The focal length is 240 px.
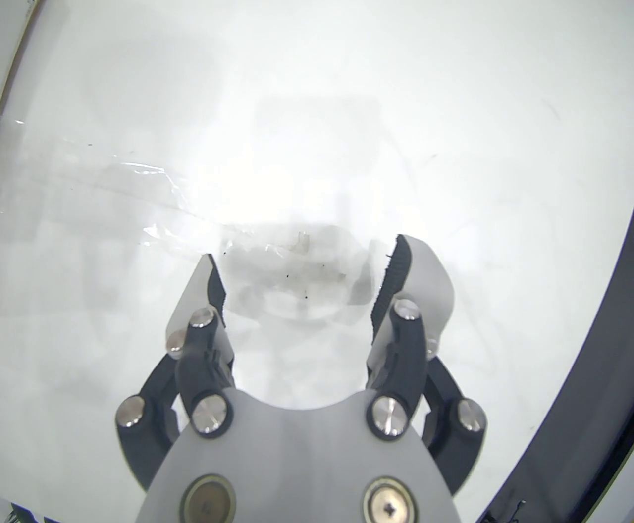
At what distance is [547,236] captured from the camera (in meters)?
0.144

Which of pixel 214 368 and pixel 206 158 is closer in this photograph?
pixel 214 368

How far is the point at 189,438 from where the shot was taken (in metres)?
0.052

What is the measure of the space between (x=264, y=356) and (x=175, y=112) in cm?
14.9

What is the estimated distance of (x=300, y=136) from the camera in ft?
0.416

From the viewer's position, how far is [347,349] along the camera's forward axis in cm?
15.1

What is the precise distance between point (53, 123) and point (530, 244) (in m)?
0.291

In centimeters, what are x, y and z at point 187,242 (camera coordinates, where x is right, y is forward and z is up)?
(-6.9, 13.4, 0.5)

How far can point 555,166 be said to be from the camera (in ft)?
0.445

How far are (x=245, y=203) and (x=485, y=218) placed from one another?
0.145 m

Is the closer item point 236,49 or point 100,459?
point 236,49

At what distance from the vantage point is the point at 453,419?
2.52 inches

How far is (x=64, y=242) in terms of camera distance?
0.425 feet

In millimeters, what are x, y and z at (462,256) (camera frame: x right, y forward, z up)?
(97, 144, -3)

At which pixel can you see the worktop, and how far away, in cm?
(346, 99), 12.4 cm

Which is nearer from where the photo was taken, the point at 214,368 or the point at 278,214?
the point at 214,368

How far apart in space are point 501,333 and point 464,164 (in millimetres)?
117

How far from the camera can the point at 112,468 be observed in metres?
0.157
